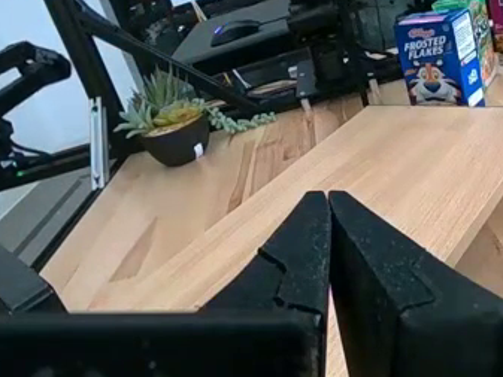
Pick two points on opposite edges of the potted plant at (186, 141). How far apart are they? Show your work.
True size ≈ 10.0 cm
Opposite edges: (177, 166), (203, 101)
Size in the image = √((203 − 177)² + (166 − 101)²) = 70 px
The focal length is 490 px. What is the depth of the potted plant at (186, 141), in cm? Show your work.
Depth = focal length × true size / size in the image = 490 × 10.0 / 70 = 70.0 cm
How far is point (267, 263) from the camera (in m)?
0.071
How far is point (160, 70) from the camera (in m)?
0.746
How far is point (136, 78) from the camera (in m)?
0.802
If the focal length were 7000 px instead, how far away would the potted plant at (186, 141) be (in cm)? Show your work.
Depth = focal length × true size / size in the image = 7000 × 10.0 / 70 = 1000.0 cm
